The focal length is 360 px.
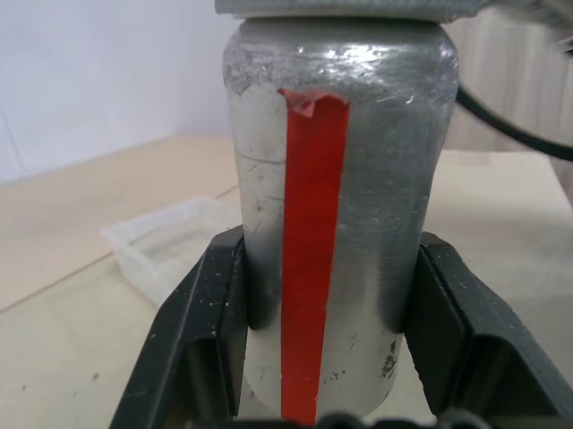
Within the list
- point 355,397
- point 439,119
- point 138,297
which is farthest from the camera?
point 138,297

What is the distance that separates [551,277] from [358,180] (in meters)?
0.250

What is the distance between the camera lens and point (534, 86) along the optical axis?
0.799 meters

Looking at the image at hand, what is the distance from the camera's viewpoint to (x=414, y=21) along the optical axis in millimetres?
59

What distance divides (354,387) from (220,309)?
4.5 centimetres

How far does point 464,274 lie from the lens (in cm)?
7.1

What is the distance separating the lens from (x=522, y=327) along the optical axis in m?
0.061

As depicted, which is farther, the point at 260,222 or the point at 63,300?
the point at 63,300

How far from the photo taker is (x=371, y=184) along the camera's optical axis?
62 mm

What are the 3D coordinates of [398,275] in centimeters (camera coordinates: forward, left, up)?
(7.4, -2.4, -1.3)

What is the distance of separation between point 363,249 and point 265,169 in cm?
2.4

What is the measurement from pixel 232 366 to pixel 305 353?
0.066 feet

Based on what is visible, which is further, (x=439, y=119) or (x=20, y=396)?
(x=20, y=396)

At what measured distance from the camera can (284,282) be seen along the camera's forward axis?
0.072m

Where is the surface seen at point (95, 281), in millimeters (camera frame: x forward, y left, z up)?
(269, 147, -51)

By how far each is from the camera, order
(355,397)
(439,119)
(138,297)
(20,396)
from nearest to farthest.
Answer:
(439,119) < (355,397) < (20,396) < (138,297)

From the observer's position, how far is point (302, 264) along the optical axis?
0.069 m

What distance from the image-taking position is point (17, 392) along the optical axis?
0.582 feet

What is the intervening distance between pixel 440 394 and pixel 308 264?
0.037m

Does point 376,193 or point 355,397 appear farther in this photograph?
point 355,397

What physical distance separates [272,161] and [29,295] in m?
0.277

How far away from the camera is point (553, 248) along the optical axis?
27.4cm

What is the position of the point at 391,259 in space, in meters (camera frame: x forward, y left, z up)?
(0.070, -0.021, -0.009)
